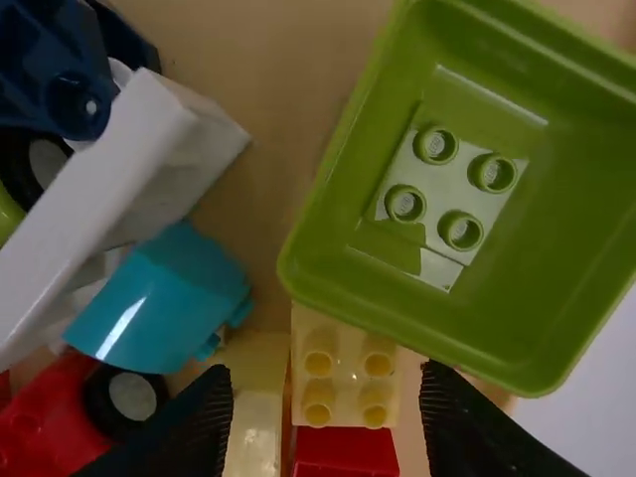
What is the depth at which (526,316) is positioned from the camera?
0.092 meters

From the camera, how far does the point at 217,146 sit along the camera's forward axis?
0.348 ft

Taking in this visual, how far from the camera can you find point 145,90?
7.5cm

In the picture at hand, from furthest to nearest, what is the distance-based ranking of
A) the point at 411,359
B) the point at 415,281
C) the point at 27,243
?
1. the point at 411,359
2. the point at 415,281
3. the point at 27,243

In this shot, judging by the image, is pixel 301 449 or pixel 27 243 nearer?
pixel 27 243

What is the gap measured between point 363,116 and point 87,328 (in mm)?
82

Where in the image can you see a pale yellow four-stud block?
[347, 371]

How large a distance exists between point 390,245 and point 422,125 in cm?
3.1

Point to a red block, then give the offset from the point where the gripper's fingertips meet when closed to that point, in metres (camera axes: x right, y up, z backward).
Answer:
(345, 450), offset (0.005, -0.030, -0.024)

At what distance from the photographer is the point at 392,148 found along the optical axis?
9.5cm

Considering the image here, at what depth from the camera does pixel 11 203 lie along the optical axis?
0.091m

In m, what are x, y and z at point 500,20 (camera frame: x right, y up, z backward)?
(0.033, 0.042, -0.072)

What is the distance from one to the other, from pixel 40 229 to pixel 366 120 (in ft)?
0.241

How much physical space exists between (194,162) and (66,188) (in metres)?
0.032

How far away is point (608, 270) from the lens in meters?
0.080

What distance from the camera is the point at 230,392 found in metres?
0.091

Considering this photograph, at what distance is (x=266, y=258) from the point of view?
12.6 centimetres

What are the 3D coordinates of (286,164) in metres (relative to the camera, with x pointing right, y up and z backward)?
(-0.012, 0.024, -0.118)
